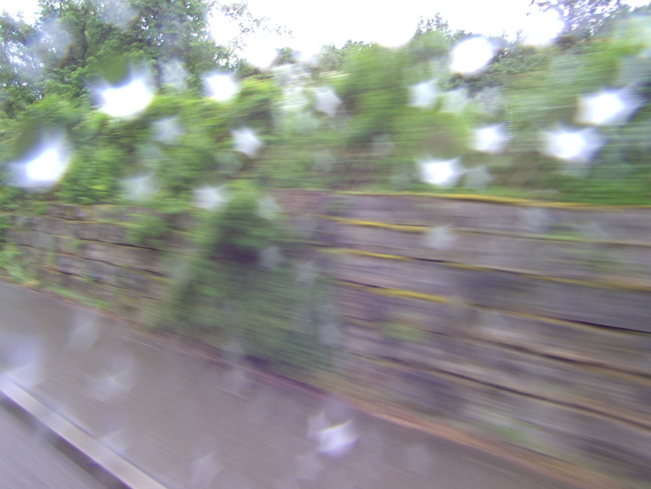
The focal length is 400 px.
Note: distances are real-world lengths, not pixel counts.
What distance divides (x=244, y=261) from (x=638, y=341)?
4.13 m

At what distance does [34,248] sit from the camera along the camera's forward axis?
9.00 metres

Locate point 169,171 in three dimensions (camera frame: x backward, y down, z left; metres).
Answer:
(-7.16, -1.25, 2.79)

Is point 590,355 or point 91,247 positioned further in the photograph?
point 91,247

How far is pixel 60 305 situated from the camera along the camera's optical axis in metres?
7.00

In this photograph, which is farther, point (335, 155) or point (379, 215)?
point (335, 155)

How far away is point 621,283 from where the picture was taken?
11.4ft

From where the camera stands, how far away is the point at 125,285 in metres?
6.70

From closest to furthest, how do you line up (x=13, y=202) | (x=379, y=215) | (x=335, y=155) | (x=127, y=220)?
(x=379, y=215) → (x=335, y=155) → (x=127, y=220) → (x=13, y=202)

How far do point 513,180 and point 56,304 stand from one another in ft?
24.8

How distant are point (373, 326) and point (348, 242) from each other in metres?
1.02

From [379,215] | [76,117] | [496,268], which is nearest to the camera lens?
[496,268]

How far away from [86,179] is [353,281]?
7296 millimetres

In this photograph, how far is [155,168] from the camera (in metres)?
7.60

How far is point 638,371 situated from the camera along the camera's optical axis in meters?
3.20

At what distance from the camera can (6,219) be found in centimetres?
1018

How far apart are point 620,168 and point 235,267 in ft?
14.1

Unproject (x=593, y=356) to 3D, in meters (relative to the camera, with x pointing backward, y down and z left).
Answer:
(-3.31, 0.89, -2.21)

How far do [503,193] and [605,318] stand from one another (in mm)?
1513

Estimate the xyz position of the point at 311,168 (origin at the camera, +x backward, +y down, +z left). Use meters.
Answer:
(-5.99, -1.08, 0.20)

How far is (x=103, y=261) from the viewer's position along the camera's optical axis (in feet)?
24.2

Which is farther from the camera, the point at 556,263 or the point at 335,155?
the point at 335,155

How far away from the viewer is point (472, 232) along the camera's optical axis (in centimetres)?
419
